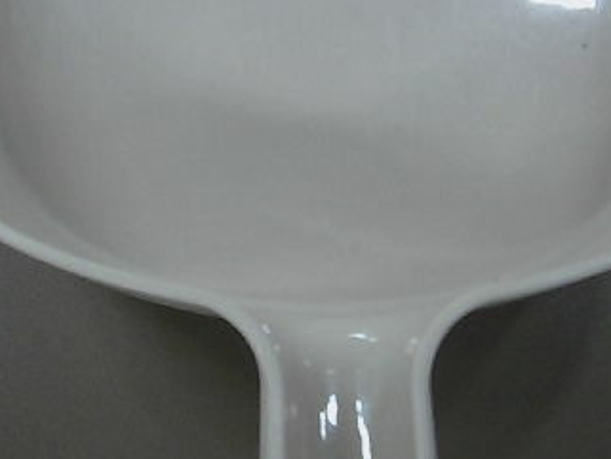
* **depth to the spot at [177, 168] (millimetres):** 245
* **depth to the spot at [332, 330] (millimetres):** 161
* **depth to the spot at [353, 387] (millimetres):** 158
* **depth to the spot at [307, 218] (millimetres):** 241
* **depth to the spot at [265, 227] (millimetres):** 240
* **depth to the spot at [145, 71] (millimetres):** 251
